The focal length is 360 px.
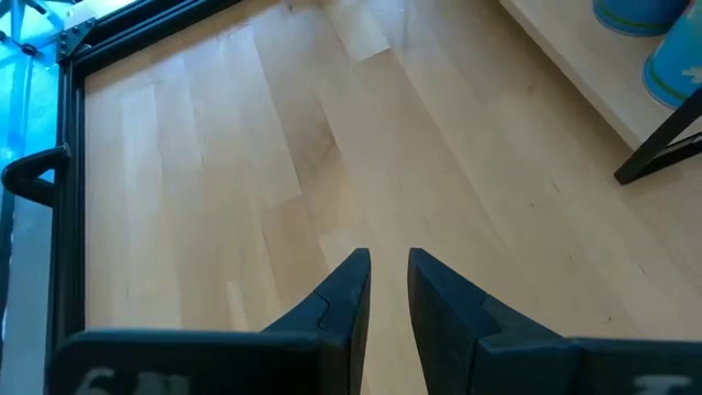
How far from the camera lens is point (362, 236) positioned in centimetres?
30.8

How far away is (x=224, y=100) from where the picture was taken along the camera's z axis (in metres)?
0.412

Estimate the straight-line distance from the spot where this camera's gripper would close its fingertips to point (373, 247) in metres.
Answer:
0.193

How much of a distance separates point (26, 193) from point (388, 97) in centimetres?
43.1

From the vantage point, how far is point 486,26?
1.201ft

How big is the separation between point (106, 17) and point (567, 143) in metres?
0.610

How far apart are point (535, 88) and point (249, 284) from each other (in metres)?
0.316

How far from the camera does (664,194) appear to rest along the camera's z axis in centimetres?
26.6

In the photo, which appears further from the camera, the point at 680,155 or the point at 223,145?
the point at 223,145

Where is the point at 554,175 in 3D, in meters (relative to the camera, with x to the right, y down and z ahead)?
(0.165, -0.022, 0.290)

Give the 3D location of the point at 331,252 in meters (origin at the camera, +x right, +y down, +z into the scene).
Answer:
(-0.020, 0.045, 0.309)

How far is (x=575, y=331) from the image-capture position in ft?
0.803

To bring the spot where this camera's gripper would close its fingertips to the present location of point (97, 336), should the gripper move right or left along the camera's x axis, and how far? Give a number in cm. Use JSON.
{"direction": "left", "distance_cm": 3.6}

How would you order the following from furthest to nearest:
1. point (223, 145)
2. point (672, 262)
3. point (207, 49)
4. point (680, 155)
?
point (207, 49) > point (223, 145) > point (680, 155) > point (672, 262)

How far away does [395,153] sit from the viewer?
13.09 inches

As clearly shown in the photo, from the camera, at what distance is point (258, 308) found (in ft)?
0.997

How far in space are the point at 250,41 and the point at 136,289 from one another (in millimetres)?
314

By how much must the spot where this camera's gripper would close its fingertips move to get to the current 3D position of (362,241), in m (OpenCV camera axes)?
(-0.003, 0.016, 0.197)

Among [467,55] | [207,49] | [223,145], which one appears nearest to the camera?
[467,55]

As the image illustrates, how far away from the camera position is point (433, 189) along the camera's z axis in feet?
1.017

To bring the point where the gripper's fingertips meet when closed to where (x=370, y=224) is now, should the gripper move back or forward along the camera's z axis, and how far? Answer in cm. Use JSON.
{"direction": "forward", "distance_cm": 20.1}

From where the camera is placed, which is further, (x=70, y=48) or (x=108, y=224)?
(x=70, y=48)

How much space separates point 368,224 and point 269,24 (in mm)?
304

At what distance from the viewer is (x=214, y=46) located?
0.455 meters

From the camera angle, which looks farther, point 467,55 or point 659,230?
point 467,55

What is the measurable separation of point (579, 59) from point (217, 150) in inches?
13.66

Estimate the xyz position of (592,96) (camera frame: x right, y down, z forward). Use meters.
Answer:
(0.180, -0.079, 0.265)
